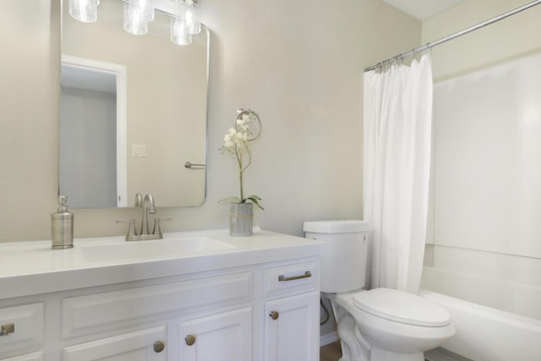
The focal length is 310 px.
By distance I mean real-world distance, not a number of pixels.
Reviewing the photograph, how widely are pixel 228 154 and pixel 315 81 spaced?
2.68 feet

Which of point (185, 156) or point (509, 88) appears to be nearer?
point (185, 156)

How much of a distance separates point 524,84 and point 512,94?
8cm

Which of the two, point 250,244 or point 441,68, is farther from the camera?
point 441,68

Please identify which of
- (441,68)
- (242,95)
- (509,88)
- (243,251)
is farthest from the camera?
(441,68)

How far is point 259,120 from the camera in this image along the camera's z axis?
182 cm

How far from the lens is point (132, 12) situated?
144cm

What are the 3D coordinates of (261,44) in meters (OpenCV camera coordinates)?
(-0.05, -0.79, 1.83)

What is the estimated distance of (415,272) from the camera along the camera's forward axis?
1872 mm

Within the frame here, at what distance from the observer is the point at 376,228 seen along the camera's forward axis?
208 cm

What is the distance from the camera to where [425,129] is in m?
1.87

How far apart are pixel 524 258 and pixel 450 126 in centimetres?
107

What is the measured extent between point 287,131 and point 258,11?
69 cm

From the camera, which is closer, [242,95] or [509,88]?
[242,95]

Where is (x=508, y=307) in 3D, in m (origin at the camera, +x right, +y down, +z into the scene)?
(1.62, 0.86, 2.05)

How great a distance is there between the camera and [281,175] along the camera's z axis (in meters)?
1.90

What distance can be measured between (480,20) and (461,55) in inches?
9.9

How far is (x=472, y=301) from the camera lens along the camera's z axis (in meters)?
2.23

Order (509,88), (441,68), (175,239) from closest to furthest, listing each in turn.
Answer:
(175,239)
(509,88)
(441,68)

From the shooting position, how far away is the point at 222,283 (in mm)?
1079

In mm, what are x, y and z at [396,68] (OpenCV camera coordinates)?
(819, -726, 2034)

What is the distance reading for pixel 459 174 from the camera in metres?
2.36

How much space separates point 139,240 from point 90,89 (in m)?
0.68
